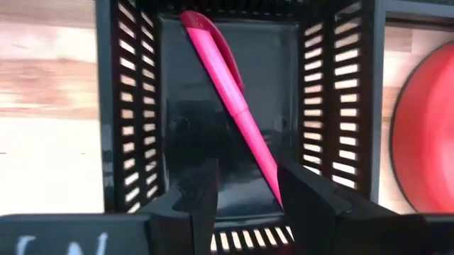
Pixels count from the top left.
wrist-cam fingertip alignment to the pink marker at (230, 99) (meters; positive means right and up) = (-0.009, 0.027)
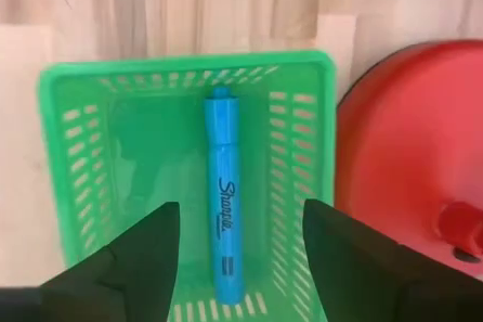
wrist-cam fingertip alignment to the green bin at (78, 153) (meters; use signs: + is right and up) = (-0.066, 0.005)
